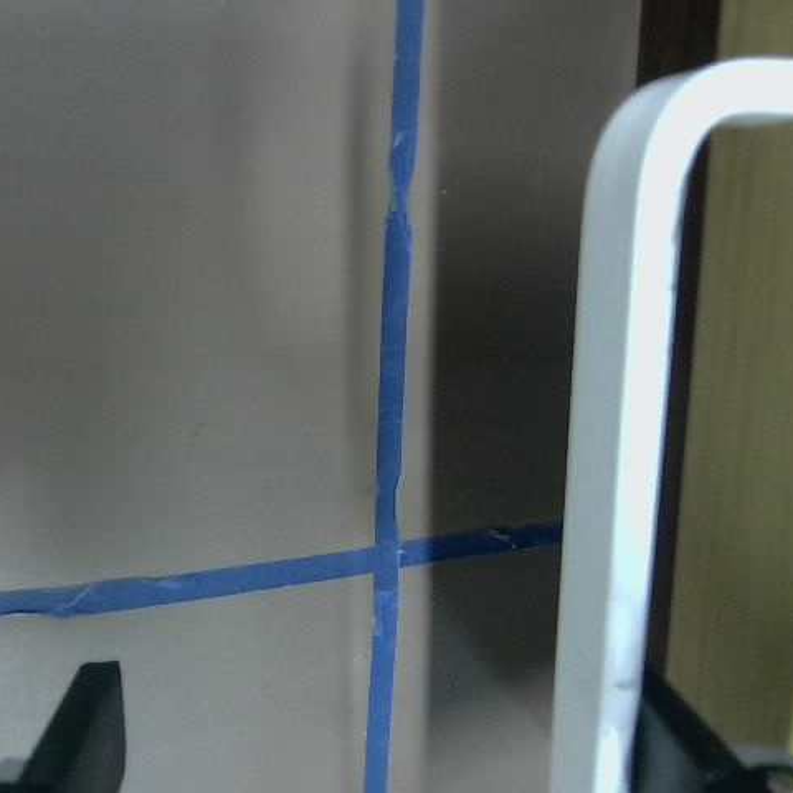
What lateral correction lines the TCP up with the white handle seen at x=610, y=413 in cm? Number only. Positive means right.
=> 4.5
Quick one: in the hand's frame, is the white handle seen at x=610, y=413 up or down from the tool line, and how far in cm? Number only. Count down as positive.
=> -5.7
